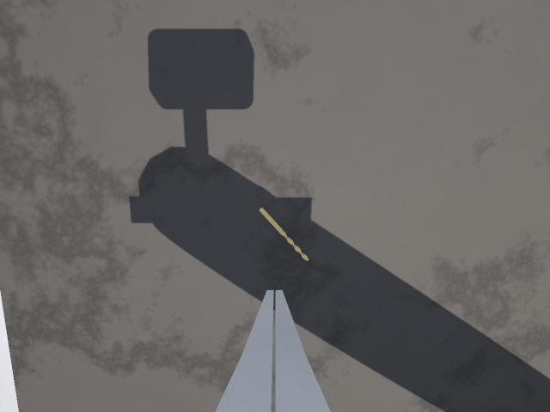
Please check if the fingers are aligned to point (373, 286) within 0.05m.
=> No.
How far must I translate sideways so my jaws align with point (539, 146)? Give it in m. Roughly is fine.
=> Approximately 0.22m to the right.
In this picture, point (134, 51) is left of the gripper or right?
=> Left, no doubt.
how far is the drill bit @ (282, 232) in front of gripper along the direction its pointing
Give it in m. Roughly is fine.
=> 0.11m or so.
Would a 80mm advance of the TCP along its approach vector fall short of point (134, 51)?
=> Yes.
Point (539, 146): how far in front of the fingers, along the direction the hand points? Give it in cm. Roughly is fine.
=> Roughly 12cm.
